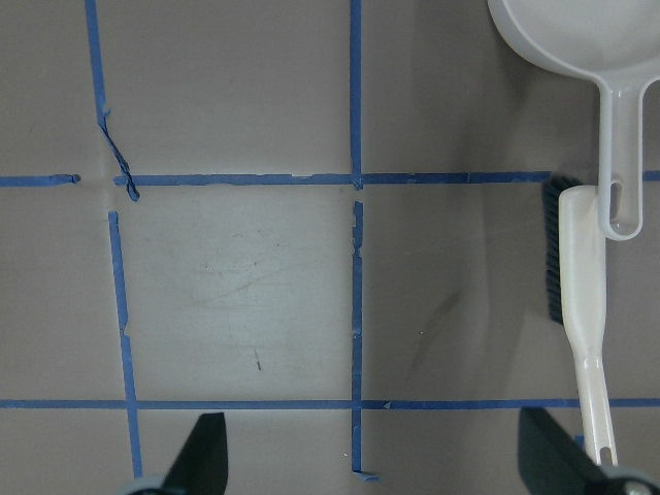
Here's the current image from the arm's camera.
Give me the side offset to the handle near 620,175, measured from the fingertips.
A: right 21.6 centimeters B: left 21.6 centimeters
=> A
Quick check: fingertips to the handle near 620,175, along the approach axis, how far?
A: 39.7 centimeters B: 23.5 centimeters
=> B
